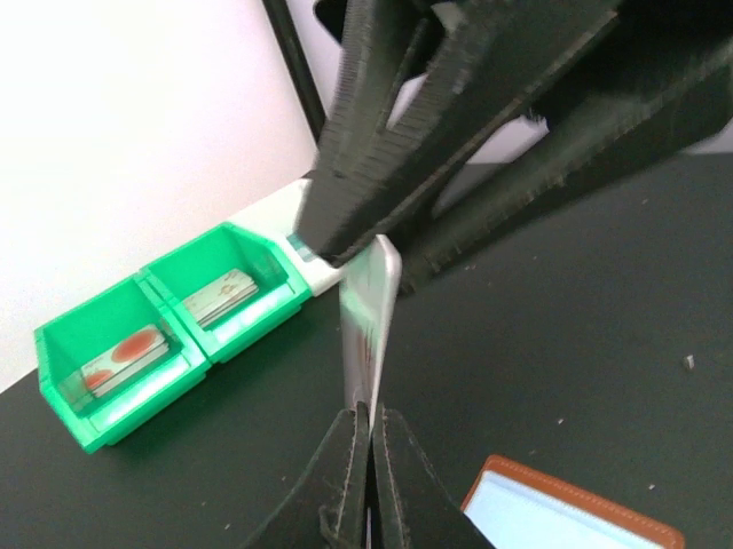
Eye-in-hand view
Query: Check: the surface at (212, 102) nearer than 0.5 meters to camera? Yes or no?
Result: no
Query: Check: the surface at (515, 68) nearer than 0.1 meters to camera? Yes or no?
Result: yes
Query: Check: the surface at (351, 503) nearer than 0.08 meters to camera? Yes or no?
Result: yes
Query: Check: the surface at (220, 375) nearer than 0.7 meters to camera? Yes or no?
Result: yes
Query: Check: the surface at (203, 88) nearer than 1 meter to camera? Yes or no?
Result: yes
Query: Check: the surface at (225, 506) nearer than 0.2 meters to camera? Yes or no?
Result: no
